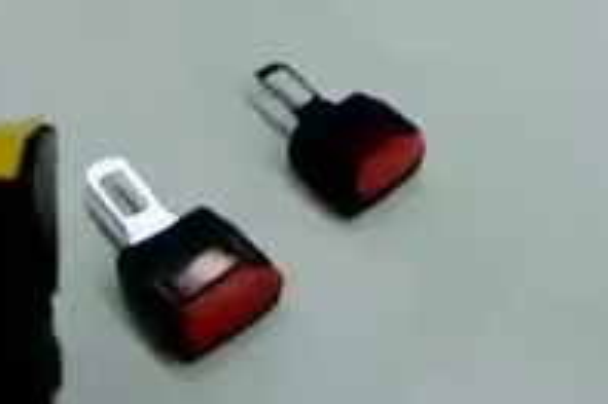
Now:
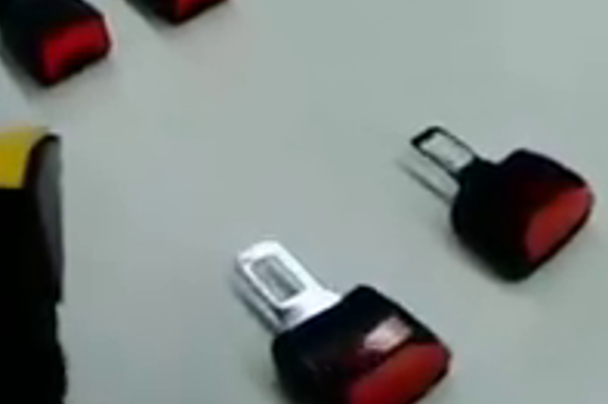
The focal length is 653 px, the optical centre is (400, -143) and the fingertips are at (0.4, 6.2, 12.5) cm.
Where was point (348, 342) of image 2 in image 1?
[189, 262]
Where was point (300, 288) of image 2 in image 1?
[144, 205]
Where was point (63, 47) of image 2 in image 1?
out of view
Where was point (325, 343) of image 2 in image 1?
[168, 263]
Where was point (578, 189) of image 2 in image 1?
[411, 137]
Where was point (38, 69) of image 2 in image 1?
out of view
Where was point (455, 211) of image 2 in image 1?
[292, 145]
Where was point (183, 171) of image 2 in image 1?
[39, 82]
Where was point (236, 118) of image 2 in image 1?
[92, 35]
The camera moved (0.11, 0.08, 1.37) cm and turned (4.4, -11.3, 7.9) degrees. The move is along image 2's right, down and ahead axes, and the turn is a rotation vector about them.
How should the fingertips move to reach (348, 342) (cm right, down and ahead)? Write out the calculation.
In image 1: (189, 262)
Lens distortion: too large to triangulate
Depth by eye: about 17.7 cm
Right of the camera: about -1.8 cm
Down from the camera: about 16.5 cm
Offset = (right, down, depth) - fingertips = (-1.8, 16.5, 17.7) - (0.4, 6.2, 12.5) = (-2.2, 10.3, 5.2) cm
Would the fingertips close on that exact spot? no
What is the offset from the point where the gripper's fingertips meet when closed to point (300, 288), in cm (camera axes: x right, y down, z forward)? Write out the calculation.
In image 1: (144, 205)
Lens distortion: too large to triangulate
Depth by eye: about 21.8 cm
Right of the camera: about -4.0 cm
Down from the camera: about 17.3 cm
Offset = (right, down, depth) - fingertips = (-4.0, 17.3, 21.8) - (0.4, 6.2, 12.5) = (-4.4, 11.1, 9.3) cm
Would the fingertips close on that exact spot? no
